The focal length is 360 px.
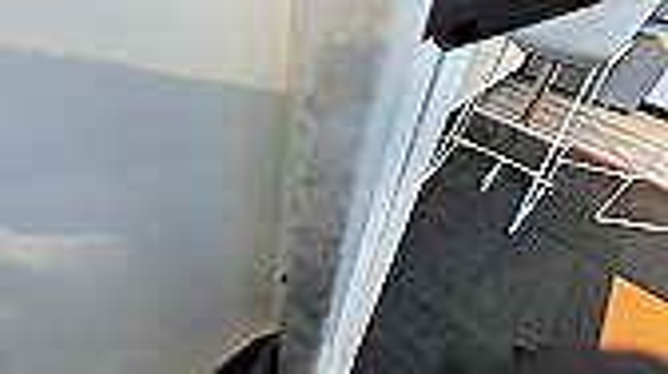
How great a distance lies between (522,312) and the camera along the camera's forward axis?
4.424ft

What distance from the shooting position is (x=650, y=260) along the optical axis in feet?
5.405

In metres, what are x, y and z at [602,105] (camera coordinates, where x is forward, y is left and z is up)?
(2.943, -2.268, 0.759)

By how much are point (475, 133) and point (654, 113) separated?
75.60 inches

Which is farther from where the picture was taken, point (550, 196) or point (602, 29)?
point (550, 196)

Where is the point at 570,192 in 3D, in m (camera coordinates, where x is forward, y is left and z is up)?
(2.001, -1.360, 0.022)

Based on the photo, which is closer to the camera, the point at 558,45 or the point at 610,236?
the point at 558,45

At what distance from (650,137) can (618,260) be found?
1.632 m

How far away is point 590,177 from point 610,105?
48.30 inches

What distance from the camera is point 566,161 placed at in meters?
2.264

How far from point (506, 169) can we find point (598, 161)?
0.730m

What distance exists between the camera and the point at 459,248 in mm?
1568

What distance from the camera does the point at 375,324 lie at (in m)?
1.229

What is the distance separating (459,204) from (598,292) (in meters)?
0.671

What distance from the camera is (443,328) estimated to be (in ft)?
4.120

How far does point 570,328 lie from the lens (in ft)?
4.332

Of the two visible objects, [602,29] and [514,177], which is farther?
[514,177]

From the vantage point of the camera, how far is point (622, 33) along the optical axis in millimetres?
1156

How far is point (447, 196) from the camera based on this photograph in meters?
1.848

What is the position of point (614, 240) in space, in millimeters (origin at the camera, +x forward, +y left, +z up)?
(1722, -1385, -213)

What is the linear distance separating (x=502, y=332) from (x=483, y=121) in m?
1.637
